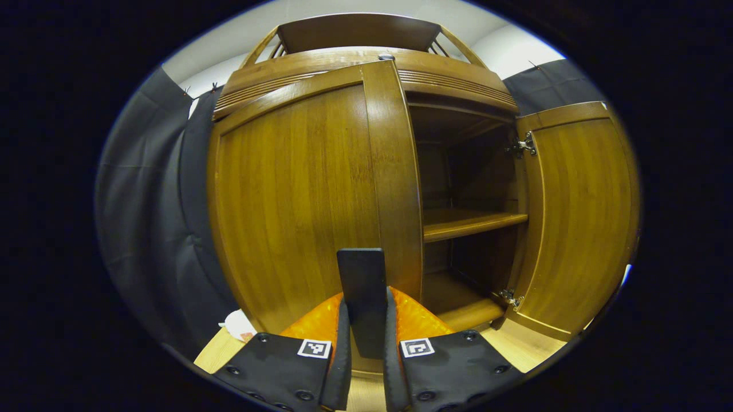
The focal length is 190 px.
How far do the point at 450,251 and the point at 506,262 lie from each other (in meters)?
0.296

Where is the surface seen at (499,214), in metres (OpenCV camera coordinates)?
(0.281, 0.013, 0.313)

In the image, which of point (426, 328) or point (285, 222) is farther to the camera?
point (285, 222)

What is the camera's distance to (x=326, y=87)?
5.79 inches

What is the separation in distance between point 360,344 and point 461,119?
1.377 feet

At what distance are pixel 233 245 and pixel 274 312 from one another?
11.6cm

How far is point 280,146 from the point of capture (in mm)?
168

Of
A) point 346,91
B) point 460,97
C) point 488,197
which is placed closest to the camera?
point 346,91

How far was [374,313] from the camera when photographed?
11.6 cm

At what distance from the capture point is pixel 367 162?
0.155 meters

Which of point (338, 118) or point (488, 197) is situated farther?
point (488, 197)

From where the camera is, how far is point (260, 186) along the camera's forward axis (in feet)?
0.582

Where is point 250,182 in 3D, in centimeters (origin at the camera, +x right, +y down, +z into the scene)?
(-13.3, -3.5, 17.9)

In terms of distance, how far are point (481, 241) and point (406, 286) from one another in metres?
0.408

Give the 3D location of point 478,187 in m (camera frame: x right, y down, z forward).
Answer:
(0.306, -0.067, 0.429)

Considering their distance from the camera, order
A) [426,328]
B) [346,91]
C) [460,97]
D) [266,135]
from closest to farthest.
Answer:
[426,328], [346,91], [266,135], [460,97]

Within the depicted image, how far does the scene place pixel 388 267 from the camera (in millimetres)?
149

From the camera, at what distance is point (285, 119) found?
164 mm

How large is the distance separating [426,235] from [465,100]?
0.264 meters

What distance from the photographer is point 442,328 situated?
7.2 centimetres

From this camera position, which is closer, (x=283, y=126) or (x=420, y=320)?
(x=420, y=320)

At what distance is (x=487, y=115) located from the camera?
238mm

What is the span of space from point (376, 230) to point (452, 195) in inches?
20.31
